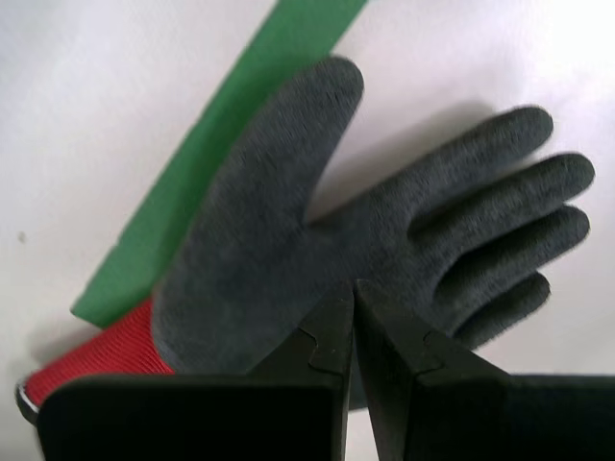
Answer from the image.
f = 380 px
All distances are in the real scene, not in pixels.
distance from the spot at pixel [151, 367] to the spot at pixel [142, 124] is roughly 10 cm
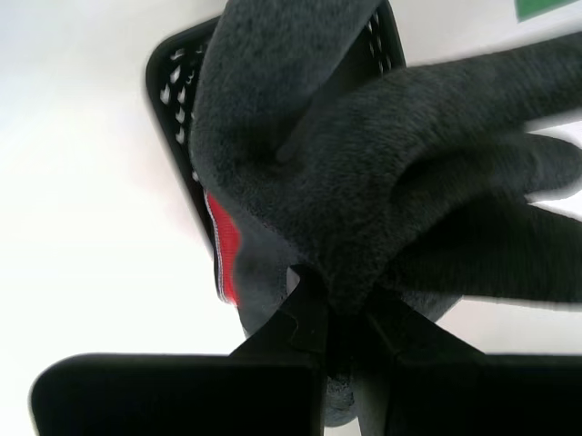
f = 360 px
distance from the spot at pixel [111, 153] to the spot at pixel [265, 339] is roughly 25 cm
